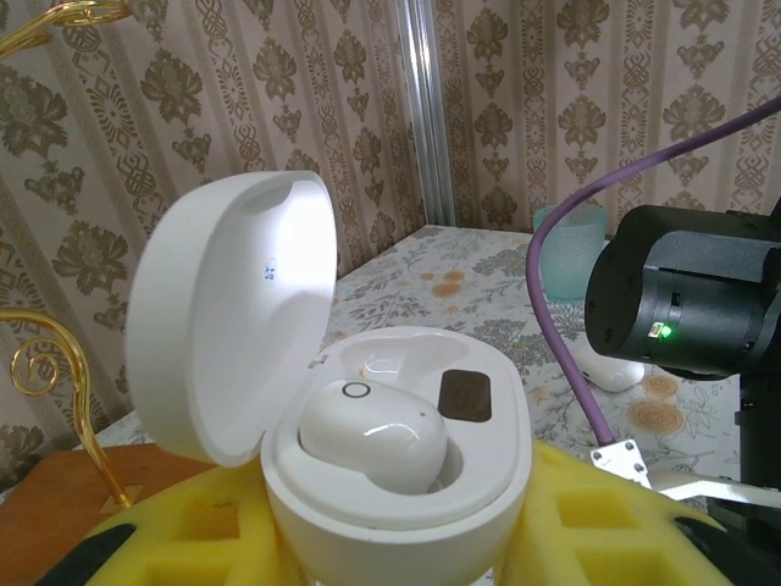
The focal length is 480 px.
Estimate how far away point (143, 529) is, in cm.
6.0
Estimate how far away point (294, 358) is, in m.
0.090
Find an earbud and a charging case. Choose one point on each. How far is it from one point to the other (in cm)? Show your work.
Earbud: pixel (370, 427), depth ≈ 6.2 cm
Charging case: pixel (201, 275), depth ≈ 5.2 cm
Gap in the image plane ≈ 2.7 cm
Depth gap = 6.2 - 5.2 = 1.0 cm
Straight-line distance = √(gap in the image plane² + depth gap²) = √(2.7² + 1.0²) = 2.9 cm
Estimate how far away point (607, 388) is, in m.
0.405
